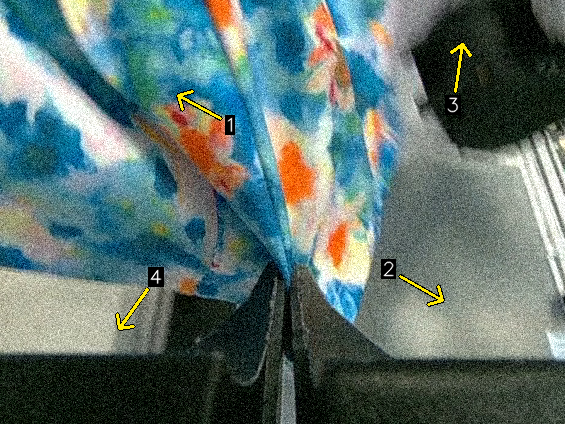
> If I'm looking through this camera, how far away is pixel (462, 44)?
~29.7 centimetres
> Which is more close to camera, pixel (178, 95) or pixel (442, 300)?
pixel (178, 95)
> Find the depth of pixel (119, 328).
~47.5 centimetres
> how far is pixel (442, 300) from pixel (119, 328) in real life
~36.6 centimetres
